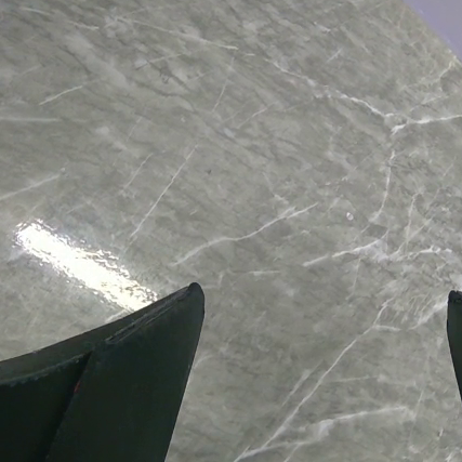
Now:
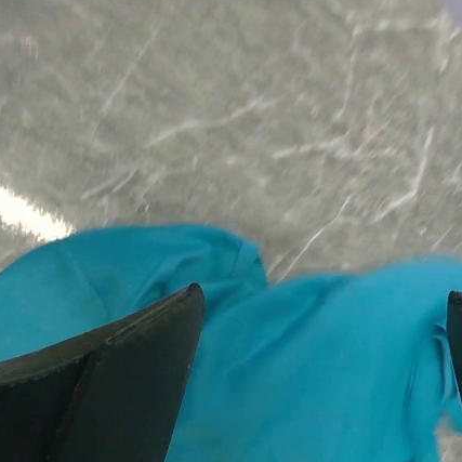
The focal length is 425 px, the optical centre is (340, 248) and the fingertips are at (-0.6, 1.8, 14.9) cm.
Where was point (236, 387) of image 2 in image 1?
out of view
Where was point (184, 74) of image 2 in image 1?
[215, 191]
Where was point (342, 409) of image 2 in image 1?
out of view
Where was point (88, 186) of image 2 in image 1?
[112, 310]
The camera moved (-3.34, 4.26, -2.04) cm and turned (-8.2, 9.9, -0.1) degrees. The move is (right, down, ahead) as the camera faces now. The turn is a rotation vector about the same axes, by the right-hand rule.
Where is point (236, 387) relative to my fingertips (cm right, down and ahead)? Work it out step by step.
Match in image 1: out of view, so can't triangulate
Depth by eye ≈ 29.6 cm
Right of the camera = (x - centre x) * depth / focal length = (236 - 340) * 29.6 / 425 = -7.2 cm
Down from the camera = (y - centre y) * depth / focal length = (387 - 248) * 29.6 / 425 = 9.7 cm
Offset = (right, down, depth) - fingertips = (-7.2, 9.7, 29.6) - (-0.6, 1.8, 14.9) = (-6.6, 7.9, 14.7) cm
Between the fingers? no
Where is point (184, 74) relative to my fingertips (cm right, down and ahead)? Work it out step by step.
Match in image 1: (215, 191)
Lens distortion: small
Corrected for the turn = (215, 191) rotated by (8.2, -9.9, 0.1) degrees = (125, 120)
Disparity in x = 125 - 184 = -59 px
Pixels from centre = 125 - 340 = -215 px
Depth = (focal length * move right - pixels from centre * move ahead) / disparity = (425 * (-3.34) - (-215) * (-2.04)) / (-59) = (-1419.5 - 438.6) / (-59) = -1858.1 / (-59) = 31.5 cm
Right of the camera ≈ -11.7 cm
Down from the camera ≈ -13.1 cm
Offset = (right, down, depth) - fingertips = (-11.7, -13.1, 31.5) - (-0.6, 1.8, 14.9) = (-11.1, -14.9, 16.6) cm
Between the fingers? no
